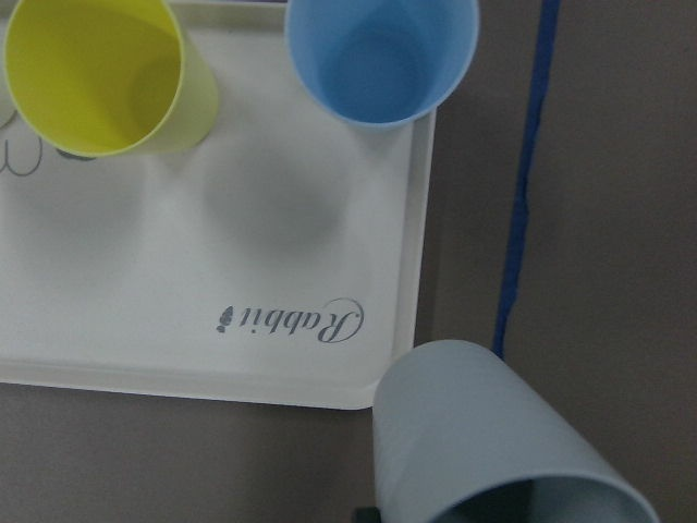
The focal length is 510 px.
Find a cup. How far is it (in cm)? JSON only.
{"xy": [378, 62], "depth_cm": 27.7}
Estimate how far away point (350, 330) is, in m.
0.300
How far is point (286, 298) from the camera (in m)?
0.299
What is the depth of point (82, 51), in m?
0.237
